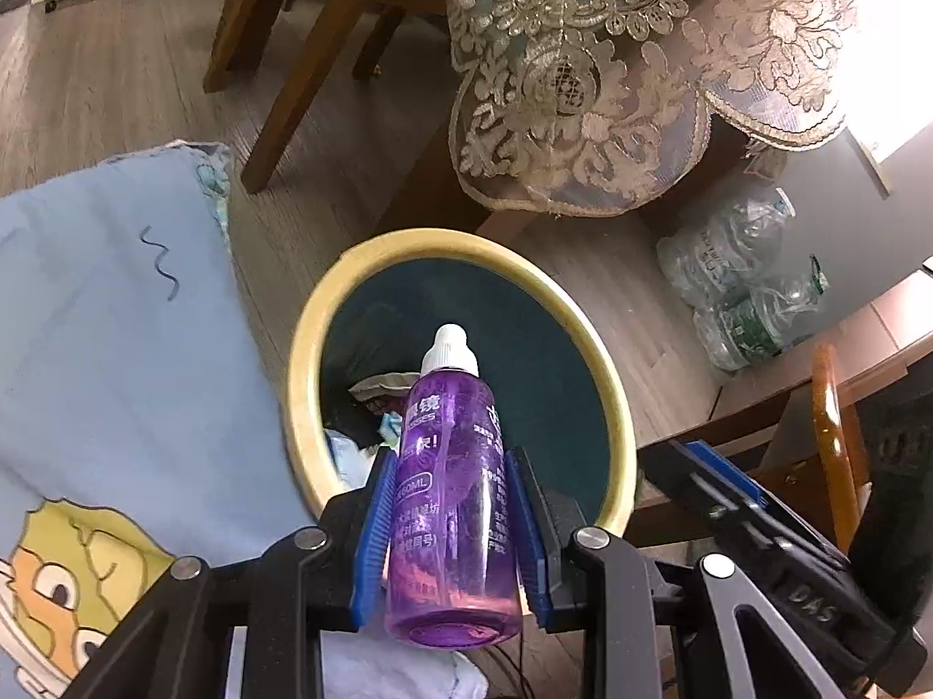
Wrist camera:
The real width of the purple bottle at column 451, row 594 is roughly 2.8 cm.
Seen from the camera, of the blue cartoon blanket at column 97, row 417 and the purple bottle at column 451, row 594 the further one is the blue cartoon blanket.
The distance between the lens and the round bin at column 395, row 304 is 31.4 cm.
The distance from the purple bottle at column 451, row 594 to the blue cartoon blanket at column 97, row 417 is 19.5 cm.
